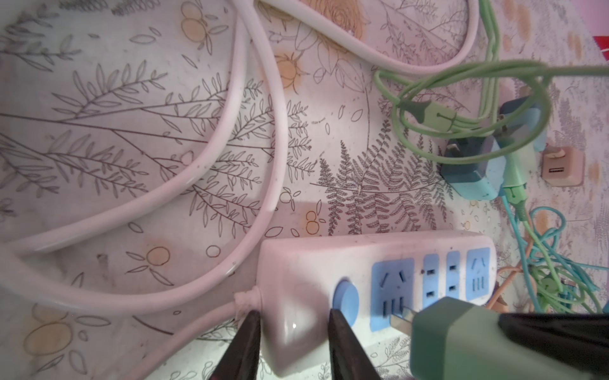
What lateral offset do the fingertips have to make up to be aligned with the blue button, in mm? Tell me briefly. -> Measured left/right from the fingertips, the blue button sits 20 millimeters right.
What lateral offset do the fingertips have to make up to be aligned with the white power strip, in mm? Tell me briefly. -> Measured left/right from the fingertips, the white power strip sits 80 millimeters right.
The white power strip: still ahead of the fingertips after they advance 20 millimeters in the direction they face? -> yep
